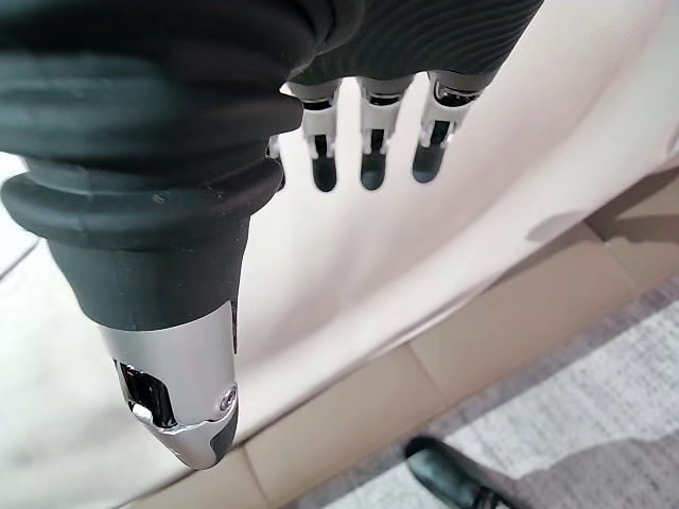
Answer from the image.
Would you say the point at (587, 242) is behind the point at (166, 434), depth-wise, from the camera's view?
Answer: yep
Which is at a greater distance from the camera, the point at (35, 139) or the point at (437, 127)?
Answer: The point at (437, 127), it's more distant.
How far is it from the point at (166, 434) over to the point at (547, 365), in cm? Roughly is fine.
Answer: 60 cm or so.
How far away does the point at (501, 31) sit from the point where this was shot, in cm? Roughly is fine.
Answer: Close to 9 cm.
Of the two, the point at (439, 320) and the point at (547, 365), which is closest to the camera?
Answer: Pretty sure it's the point at (439, 320).
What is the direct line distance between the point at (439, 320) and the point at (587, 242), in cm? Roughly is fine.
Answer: About 16 cm, straight-line.
